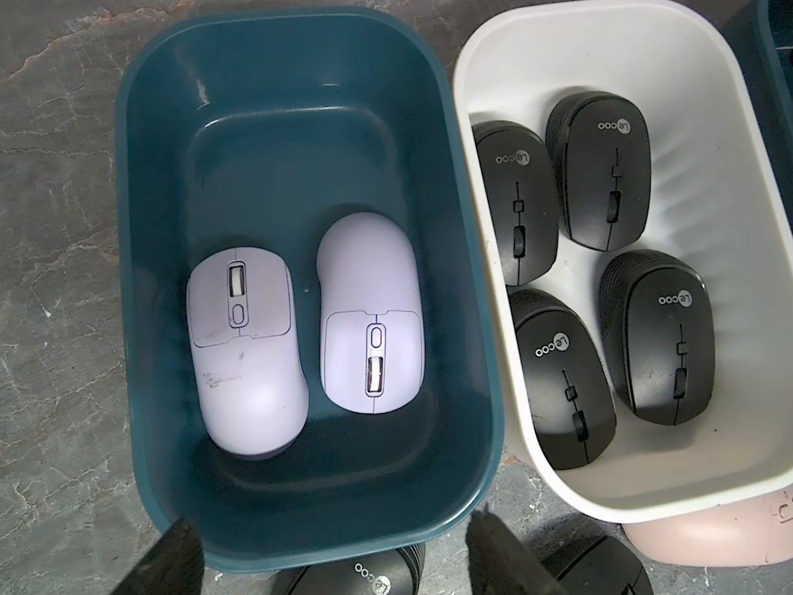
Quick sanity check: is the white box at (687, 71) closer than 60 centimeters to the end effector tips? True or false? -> True.
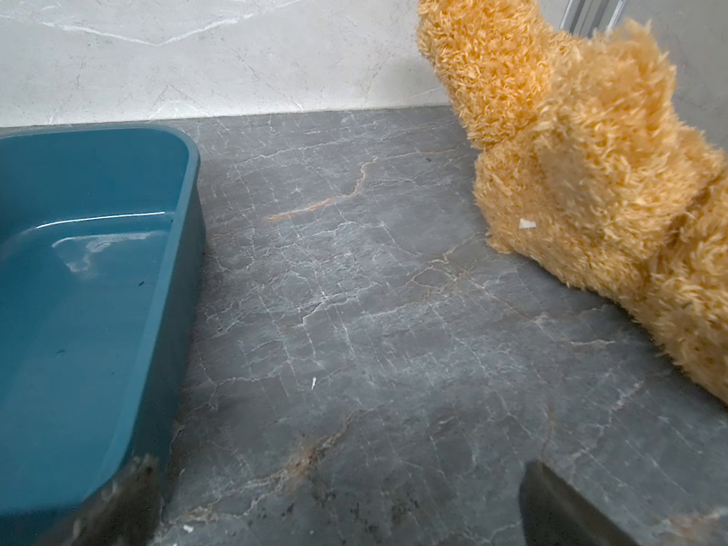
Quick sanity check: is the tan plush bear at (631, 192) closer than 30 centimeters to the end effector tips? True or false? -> True.
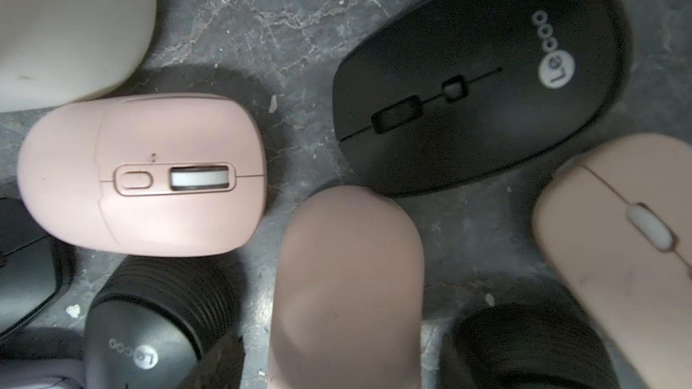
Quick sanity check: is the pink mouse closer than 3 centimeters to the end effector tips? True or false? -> True.
